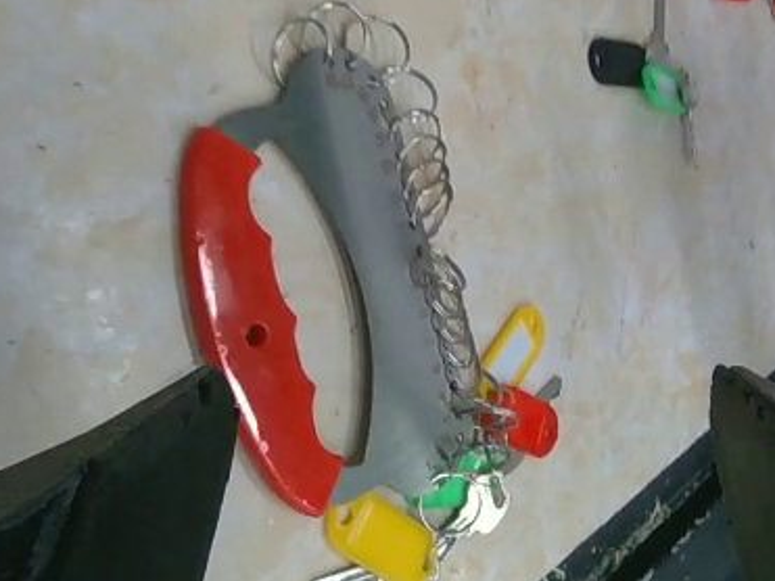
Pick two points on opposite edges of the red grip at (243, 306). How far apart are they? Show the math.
Actual size ≈ 11.2 cm
Edge pixels: (196, 132), (300, 511)
Size in pixels = √((300 - 196)² + (511 - 132)²) = 393 px
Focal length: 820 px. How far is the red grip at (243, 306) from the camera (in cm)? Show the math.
Distance from the camera = focal length · actual size / size in pixels = 820 · 11.2 / 393 = 23.4 cm
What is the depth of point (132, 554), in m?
0.106
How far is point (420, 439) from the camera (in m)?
0.279
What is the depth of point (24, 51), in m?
0.191
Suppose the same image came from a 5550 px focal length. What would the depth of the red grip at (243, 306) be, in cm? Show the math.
Distance from the camera = focal length · actual size / size in pixels = 5550 · 11.2 / 393 = 158.2 cm
